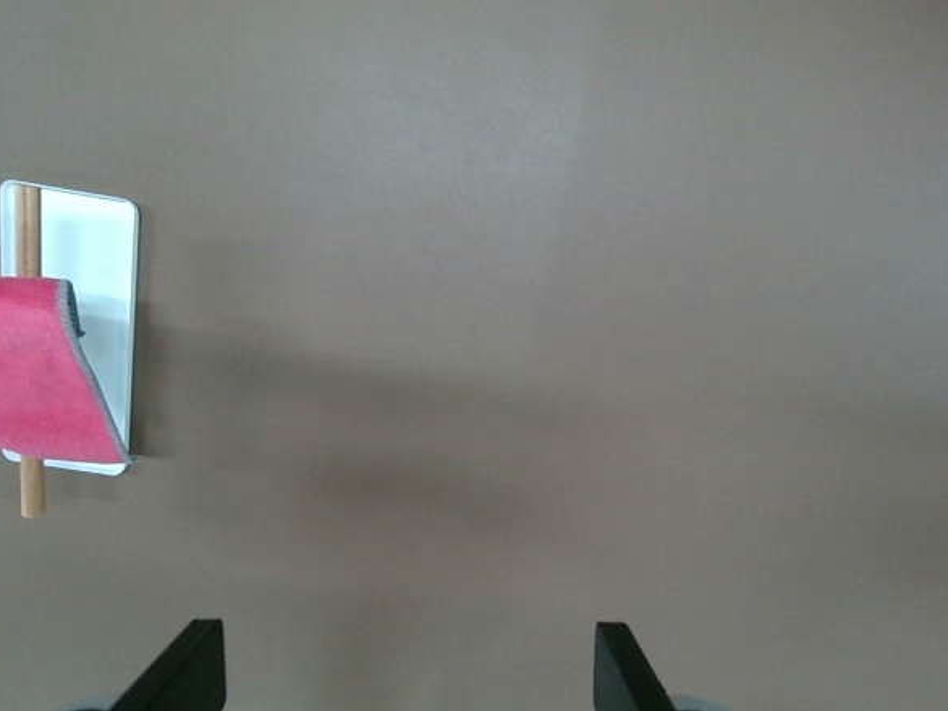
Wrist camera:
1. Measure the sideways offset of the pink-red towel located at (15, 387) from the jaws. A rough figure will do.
Something like 29 centimeters left.
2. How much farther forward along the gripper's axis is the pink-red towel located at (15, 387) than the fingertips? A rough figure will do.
Roughly 26 centimeters.
